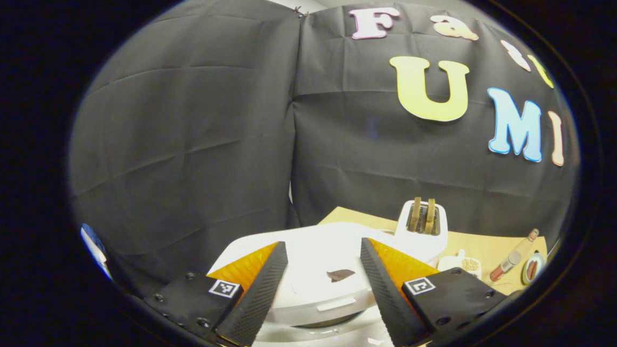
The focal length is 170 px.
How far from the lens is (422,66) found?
0.370 meters

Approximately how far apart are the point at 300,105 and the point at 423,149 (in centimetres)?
53.4

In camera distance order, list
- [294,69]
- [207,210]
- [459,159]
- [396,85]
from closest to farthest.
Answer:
[459,159] → [396,85] → [207,210] → [294,69]

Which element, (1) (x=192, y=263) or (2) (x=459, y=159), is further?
(1) (x=192, y=263)

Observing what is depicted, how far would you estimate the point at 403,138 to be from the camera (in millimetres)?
512

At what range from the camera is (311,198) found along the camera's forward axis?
2.639ft

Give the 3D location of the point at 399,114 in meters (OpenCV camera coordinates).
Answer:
(0.309, -0.228, 0.494)

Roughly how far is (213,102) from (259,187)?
42.9 cm

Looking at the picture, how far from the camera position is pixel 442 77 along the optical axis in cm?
34.9

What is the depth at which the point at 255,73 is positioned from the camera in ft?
1.823

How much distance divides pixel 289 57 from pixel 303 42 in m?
0.121

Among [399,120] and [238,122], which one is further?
[238,122]

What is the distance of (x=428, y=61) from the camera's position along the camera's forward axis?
353mm

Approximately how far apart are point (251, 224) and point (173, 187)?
1.252ft

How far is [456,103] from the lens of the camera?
0.342 meters

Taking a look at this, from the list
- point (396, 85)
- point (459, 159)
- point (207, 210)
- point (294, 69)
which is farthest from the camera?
point (294, 69)

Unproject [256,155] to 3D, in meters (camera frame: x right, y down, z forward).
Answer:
(-0.210, -0.083, 0.662)

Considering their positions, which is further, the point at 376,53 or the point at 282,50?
the point at 282,50

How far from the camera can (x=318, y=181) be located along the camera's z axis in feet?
2.482

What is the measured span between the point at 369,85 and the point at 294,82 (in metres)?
0.350

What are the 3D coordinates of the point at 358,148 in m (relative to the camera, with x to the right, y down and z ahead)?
(0.188, -0.108, 0.616)

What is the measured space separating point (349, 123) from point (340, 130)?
0.050m

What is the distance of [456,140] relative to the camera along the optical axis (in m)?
0.396
